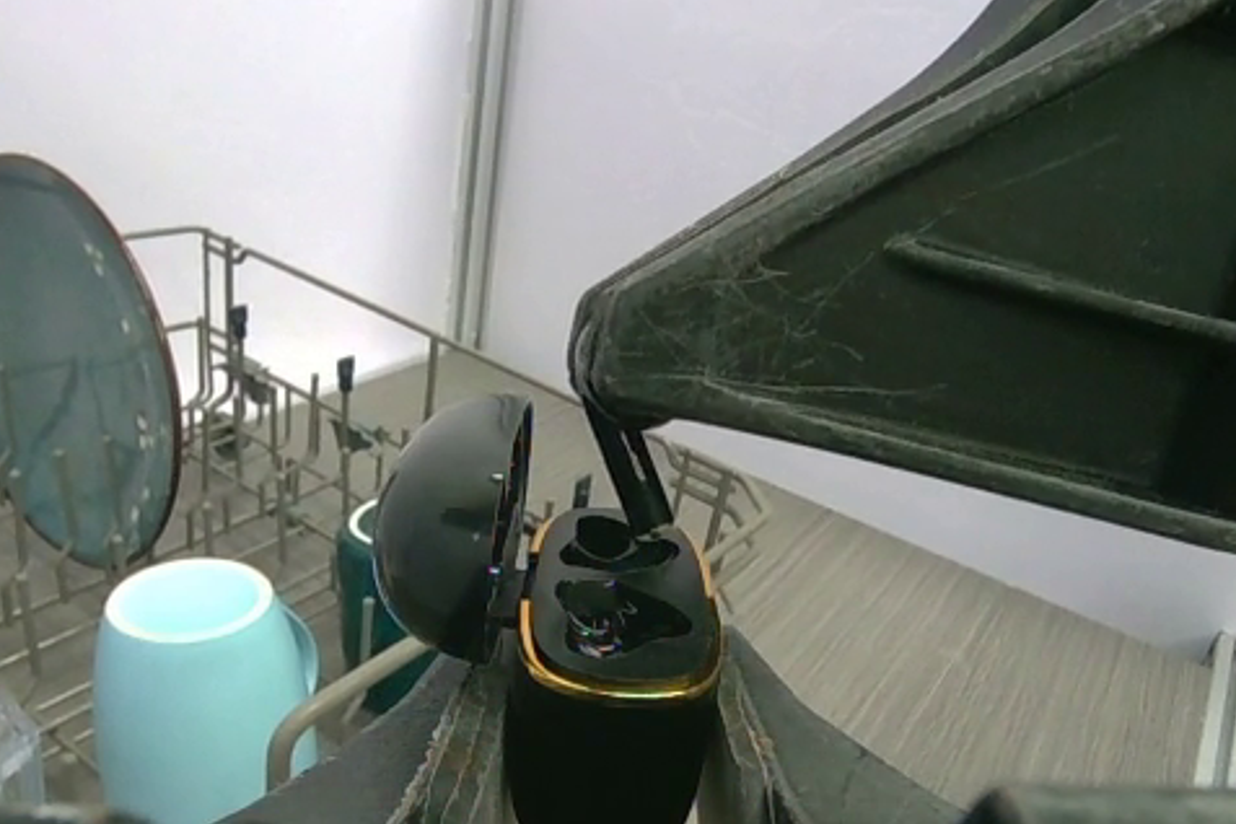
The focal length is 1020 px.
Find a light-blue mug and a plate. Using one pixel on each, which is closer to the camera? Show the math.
Light-blue mug: at (203, 659), depth ≈ 34.7 cm
Plate: at (53, 338), depth ≈ 50.1 cm
Depths: 34.7 < 50.1
Answer: light-blue mug
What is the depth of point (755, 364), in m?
0.115
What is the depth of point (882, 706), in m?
0.613
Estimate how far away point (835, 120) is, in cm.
76.1
